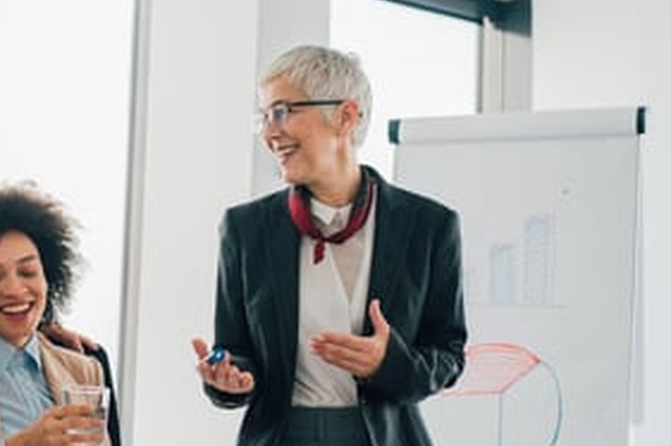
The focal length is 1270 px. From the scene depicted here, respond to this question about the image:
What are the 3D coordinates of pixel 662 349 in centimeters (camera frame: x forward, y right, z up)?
(521, 131, -51)

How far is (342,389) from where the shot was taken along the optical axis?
2.41 m

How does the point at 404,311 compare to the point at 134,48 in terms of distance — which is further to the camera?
the point at 134,48

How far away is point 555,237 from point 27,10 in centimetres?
187

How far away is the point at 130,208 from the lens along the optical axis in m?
4.30

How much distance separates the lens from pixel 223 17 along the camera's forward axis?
400 cm

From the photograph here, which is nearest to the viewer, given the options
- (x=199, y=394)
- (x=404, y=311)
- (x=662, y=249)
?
(x=404, y=311)

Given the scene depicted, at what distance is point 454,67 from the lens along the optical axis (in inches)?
218

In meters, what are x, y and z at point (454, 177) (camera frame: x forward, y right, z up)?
(4.38, 0.41, 0.16)

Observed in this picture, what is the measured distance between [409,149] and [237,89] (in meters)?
0.78

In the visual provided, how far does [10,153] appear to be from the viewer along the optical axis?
3.97m

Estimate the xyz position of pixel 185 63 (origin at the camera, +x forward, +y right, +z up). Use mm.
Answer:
(4114, -491, 522)

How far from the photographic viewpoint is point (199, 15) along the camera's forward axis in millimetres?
4076

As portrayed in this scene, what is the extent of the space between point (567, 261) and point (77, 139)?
5.43 feet

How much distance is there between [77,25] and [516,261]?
1.66m

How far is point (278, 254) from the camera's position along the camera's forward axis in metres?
2.49

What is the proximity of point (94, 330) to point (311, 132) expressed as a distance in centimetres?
190

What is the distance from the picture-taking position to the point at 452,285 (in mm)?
2566

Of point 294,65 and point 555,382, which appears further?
point 555,382

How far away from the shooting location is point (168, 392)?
4028mm

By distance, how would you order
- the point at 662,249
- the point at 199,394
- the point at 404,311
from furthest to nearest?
the point at 662,249 → the point at 199,394 → the point at 404,311

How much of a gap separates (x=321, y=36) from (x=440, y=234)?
1701mm

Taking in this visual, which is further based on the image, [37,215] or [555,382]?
[555,382]
